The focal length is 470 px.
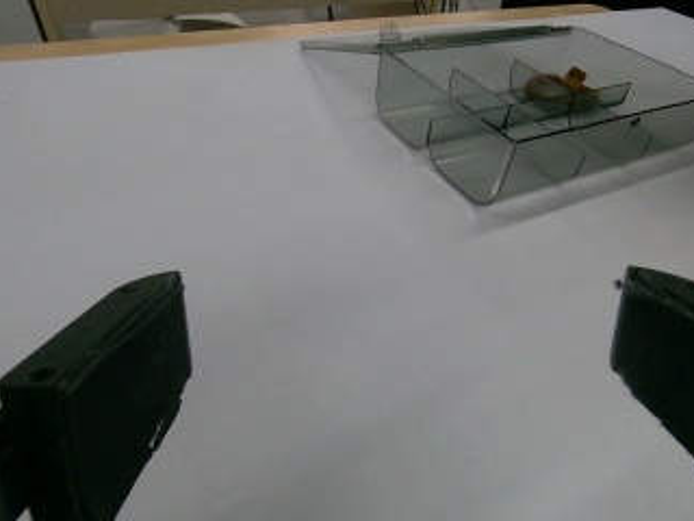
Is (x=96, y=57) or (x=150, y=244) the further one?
(x=96, y=57)

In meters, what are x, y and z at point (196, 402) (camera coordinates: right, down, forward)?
(-0.050, 0.048, 0.157)

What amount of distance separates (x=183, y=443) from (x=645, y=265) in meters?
0.222

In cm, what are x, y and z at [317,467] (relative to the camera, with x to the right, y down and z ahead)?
(-0.9, 6.4, 14.5)

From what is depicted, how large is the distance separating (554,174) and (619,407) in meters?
0.139

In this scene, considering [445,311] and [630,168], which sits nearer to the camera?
[445,311]

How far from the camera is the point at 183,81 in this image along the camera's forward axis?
1.082 ft

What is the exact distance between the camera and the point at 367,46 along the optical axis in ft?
1.330

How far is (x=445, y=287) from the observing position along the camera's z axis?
207 millimetres

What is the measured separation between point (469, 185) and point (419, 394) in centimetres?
13.3

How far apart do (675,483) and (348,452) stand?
0.350 ft

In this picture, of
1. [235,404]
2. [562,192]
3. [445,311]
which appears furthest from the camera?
[562,192]

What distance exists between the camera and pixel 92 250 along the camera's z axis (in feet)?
0.670

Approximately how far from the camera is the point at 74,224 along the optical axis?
215 millimetres

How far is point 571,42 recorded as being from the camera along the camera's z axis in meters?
0.361

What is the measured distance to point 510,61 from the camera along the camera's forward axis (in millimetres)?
350

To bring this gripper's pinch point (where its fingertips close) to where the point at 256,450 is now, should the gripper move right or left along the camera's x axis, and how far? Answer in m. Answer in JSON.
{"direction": "left", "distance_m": 0.039}

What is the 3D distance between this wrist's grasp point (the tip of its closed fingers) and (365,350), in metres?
0.072

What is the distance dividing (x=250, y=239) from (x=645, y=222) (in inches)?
8.35

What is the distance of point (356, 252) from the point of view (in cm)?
21.7

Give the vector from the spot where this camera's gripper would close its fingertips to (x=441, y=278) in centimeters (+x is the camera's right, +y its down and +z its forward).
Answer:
(3.1, 0.2, 9.8)

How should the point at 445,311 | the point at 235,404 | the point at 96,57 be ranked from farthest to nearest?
the point at 96,57, the point at 445,311, the point at 235,404

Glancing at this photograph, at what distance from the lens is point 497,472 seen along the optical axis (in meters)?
0.149

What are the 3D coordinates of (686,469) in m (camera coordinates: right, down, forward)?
(0.113, 0.069, 0.154)

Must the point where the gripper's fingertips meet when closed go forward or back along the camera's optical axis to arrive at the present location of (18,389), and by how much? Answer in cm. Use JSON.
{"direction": "back", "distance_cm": 5.7}

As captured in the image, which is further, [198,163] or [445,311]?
[198,163]

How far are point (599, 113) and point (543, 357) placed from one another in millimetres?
238
